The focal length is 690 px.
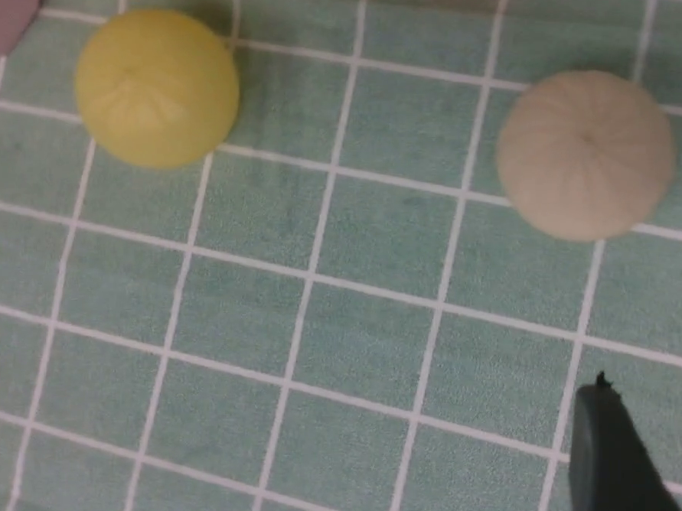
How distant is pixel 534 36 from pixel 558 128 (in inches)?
2.18

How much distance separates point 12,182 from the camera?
0.935 feet

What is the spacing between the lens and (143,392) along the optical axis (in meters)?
0.263

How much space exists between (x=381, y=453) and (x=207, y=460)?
0.212ft

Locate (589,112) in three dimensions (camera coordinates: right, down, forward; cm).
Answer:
(7.0, -4.0, 19.1)

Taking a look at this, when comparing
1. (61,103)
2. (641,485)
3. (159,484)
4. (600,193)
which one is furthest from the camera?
(61,103)

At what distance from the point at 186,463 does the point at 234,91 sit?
134 mm

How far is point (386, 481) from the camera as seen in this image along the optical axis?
0.235 metres

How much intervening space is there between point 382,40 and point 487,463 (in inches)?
5.94

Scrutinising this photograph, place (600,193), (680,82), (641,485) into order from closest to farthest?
(641,485)
(600,193)
(680,82)

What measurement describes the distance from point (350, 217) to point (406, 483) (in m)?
0.094

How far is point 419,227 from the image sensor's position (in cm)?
23.8

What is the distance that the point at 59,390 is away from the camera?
272 mm

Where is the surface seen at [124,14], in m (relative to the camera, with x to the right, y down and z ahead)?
(-0.072, -0.080, 0.242)

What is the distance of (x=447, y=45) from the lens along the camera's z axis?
0.240 meters

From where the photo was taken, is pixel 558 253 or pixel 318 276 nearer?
pixel 558 253

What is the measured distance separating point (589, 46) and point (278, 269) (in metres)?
0.131

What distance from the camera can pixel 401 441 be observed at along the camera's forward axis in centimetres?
23.5

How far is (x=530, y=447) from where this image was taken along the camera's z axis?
8.78 inches

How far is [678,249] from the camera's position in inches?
8.44

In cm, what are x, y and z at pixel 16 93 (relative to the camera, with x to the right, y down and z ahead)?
(-12.7, -6.3, 28.8)

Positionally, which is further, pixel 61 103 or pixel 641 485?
pixel 61 103

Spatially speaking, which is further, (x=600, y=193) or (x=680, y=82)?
(x=680, y=82)
